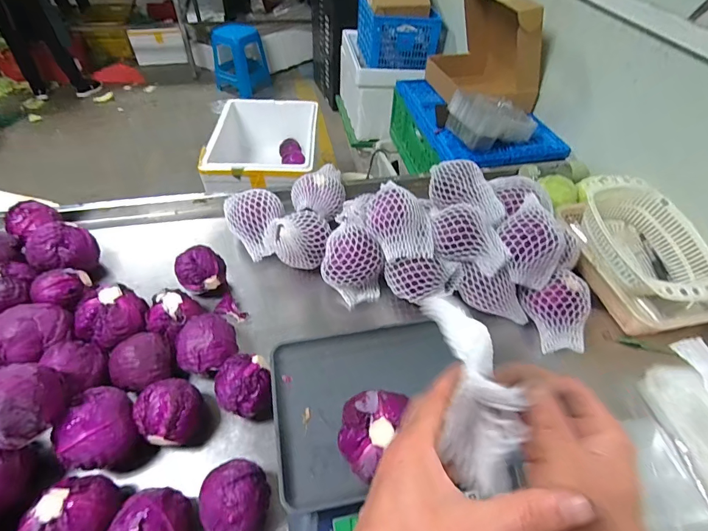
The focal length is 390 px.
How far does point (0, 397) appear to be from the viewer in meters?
0.50

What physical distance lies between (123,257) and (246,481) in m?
0.62

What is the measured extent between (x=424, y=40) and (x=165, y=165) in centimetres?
159.6

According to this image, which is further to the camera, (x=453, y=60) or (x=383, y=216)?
(x=453, y=60)

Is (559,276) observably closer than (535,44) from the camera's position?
Yes

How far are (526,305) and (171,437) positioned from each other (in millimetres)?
687

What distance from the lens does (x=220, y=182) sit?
59.55 inches

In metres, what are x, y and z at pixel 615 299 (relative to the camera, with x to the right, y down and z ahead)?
(0.546, 0.070, 0.816)

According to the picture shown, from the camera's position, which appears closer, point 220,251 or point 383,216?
point 383,216

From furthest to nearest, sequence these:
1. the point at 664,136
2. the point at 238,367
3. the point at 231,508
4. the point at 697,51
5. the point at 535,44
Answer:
the point at 535,44 → the point at 664,136 → the point at 697,51 → the point at 238,367 → the point at 231,508

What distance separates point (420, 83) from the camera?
1.50 meters

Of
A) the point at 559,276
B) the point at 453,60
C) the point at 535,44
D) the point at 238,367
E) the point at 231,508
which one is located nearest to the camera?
the point at 231,508

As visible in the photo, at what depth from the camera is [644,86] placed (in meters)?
1.01

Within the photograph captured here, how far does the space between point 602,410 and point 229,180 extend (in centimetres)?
146.0

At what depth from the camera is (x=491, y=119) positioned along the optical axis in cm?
112.7

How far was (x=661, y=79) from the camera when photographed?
96.1 centimetres

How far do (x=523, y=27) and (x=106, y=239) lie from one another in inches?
50.38

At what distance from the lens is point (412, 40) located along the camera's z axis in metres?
1.87

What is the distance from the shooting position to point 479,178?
829 millimetres

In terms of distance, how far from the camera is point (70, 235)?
793mm

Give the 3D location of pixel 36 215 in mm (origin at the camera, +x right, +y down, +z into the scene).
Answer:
(-689, -109, 851)

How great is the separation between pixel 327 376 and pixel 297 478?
144mm

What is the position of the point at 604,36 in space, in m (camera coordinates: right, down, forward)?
(0.689, -0.628, 1.075)
